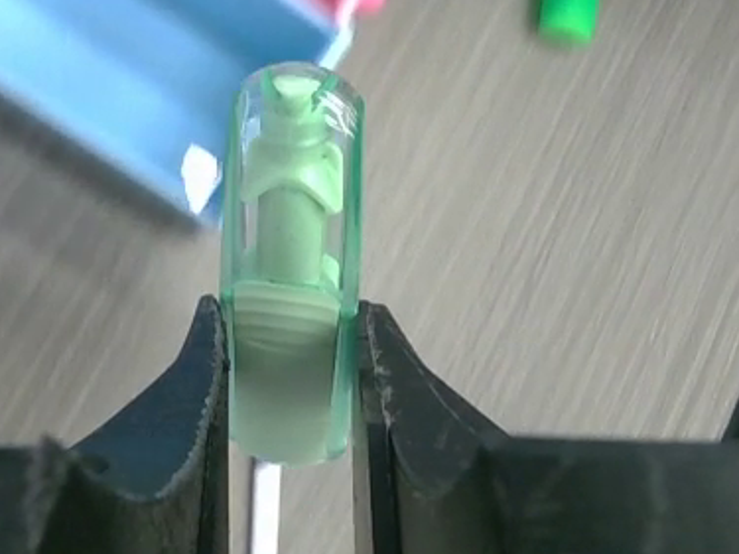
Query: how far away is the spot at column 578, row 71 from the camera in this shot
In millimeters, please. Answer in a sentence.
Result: From where the picture was taken, the spot at column 578, row 71 is about 360 millimeters away.
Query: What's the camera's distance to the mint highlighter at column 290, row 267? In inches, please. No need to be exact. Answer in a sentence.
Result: The mint highlighter at column 290, row 267 appears at a camera distance of 5 inches.
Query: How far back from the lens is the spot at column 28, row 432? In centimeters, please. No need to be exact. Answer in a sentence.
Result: Measured from the camera, the spot at column 28, row 432 is 27 centimeters away.
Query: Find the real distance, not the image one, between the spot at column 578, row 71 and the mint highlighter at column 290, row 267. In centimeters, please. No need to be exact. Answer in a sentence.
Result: Taking depth into account, the spot at column 578, row 71 and the mint highlighter at column 290, row 267 are 27 centimeters apart.
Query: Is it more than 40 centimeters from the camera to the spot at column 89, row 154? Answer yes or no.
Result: no
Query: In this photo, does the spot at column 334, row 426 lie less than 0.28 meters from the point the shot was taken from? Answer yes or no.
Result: yes
